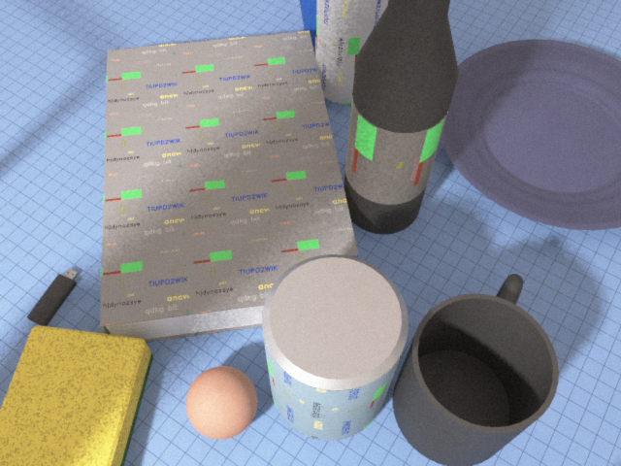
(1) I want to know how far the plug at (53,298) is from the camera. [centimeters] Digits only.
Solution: 42.6
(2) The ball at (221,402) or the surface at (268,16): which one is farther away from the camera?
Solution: surface at (268,16)
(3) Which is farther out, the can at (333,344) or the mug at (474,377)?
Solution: mug
